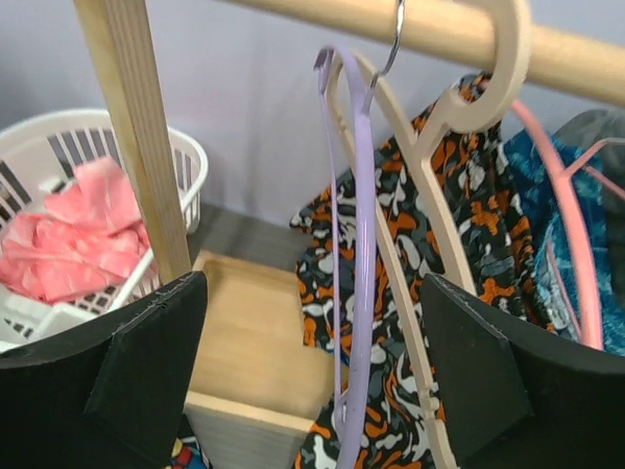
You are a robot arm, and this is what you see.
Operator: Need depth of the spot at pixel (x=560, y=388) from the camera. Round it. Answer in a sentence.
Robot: In camera coordinates, the spot at pixel (x=560, y=388) has a depth of 0.06 m.
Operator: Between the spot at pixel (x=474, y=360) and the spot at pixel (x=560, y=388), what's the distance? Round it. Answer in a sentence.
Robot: The direct distance between the spot at pixel (x=474, y=360) and the spot at pixel (x=560, y=388) works out to 0.04 m.
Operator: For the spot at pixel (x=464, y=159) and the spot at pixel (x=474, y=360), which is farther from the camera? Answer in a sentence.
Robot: Looking at the spot at pixel (x=464, y=159) and the spot at pixel (x=474, y=360), the one further back is the spot at pixel (x=464, y=159).
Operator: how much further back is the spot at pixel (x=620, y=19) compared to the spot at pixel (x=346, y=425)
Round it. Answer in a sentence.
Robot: How much farther the spot at pixel (x=620, y=19) is than the spot at pixel (x=346, y=425) from the camera: 0.18 m.
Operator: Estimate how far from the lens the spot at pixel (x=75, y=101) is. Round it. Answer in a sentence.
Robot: The camera sees the spot at pixel (x=75, y=101) at a depth of 0.71 m.
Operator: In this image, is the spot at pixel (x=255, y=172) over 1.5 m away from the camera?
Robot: No.
